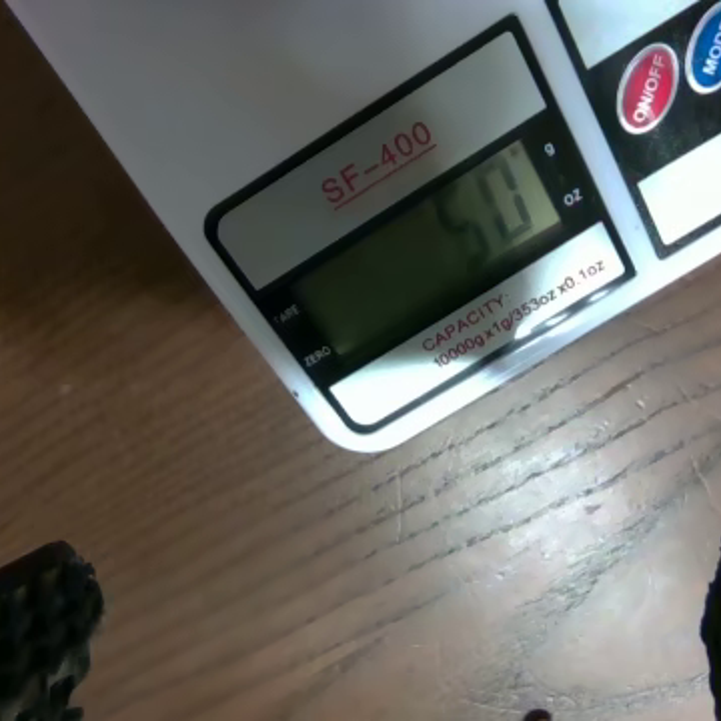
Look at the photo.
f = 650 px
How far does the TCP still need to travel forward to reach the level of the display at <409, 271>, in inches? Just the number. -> 2.1
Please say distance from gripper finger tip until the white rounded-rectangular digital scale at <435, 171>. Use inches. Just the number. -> 3.0
